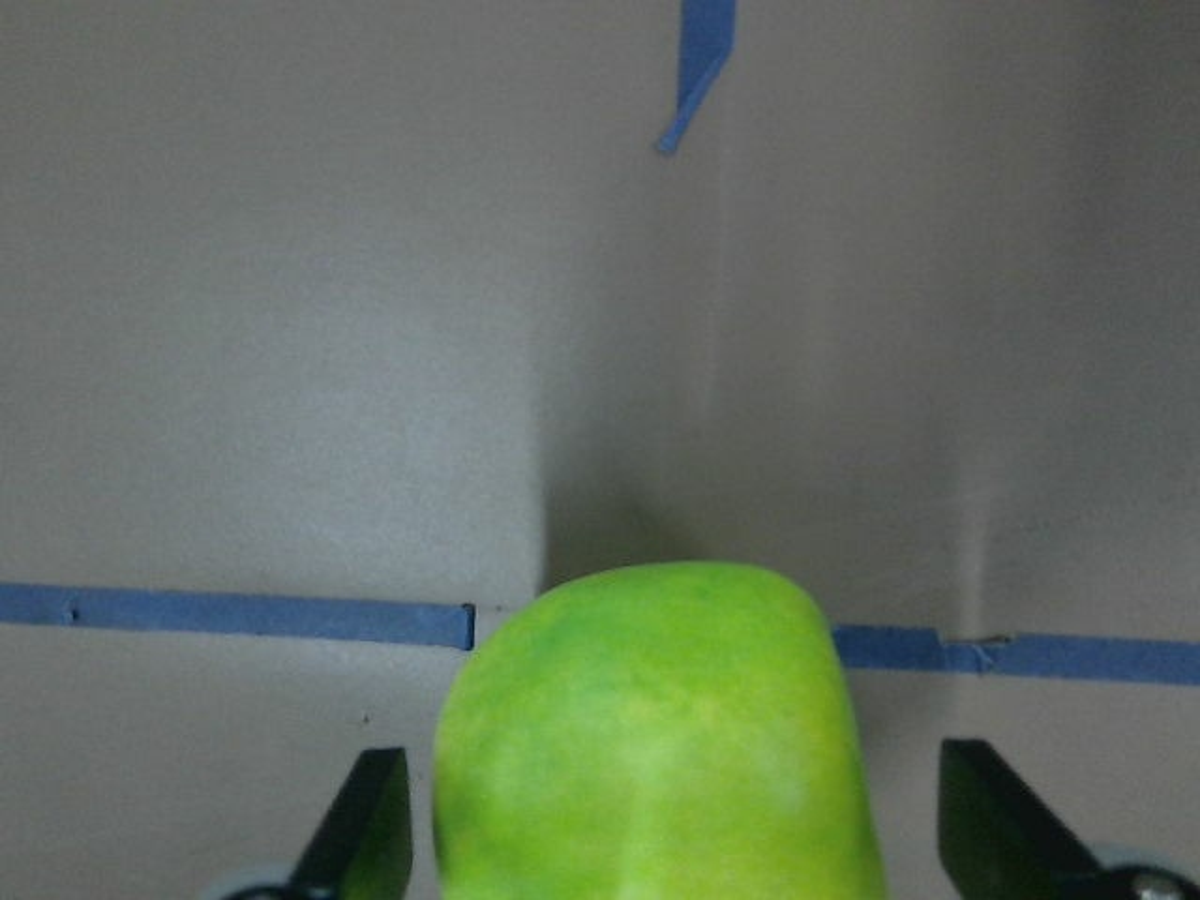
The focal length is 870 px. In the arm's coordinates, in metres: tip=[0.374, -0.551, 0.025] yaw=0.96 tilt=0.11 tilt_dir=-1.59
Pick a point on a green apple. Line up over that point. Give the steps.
Green apple: at (647, 739)
Going straight down, the gripper lands at: (670, 689)
Gap right in the picture ≈ -0.002 m
Gap up in the picture ≈ 0.023 m (measured in the arm's xy plane; from this camera angle, the point appears below the landing spot)
Picture right, in the arm's axes = (cos(yaw), sin(yaw)) = (cos(0.96), sin(0.96)) = (0.574, 0.819)
Picture up, in the arm's axes = (-sin(yaw), cos(yaw)) = (-0.819, 0.574)
Move = gap right × picture right + gap up × picture up = -0.002 × (0.574, 0.819) + 0.023 × (-0.819, 0.574) = (-0.020, 0.012) m
Goal = tip + move = (0.374, -0.551) + (-0.020, 0.012) = (0.354, -0.539) m
Distance to move = √((-0.020)² + 0.012²) = 0.023 m
Lined up to begin with (within 0.02 m)? 0.023 ≥ 0.02, so no
